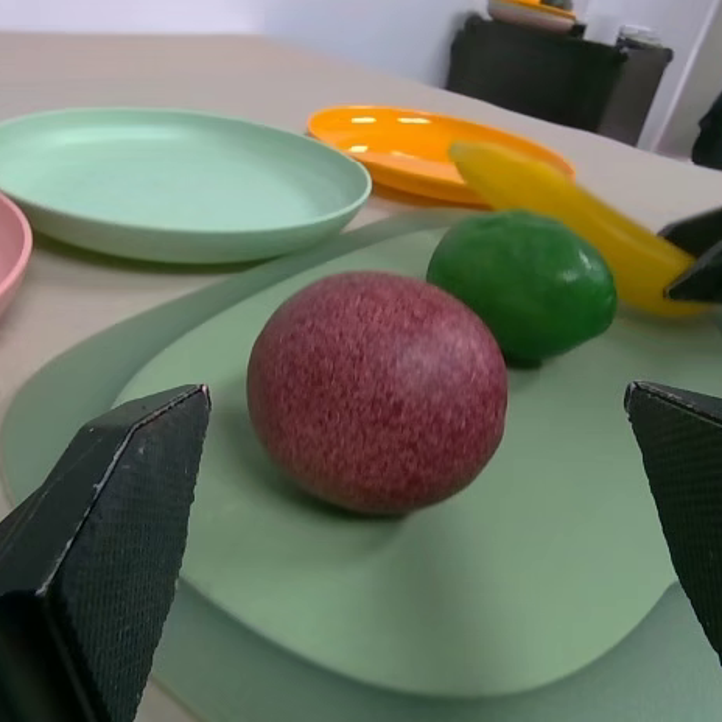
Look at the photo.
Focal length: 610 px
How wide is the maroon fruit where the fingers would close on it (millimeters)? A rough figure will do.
58 millimeters
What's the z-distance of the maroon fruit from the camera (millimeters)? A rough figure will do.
125 millimeters
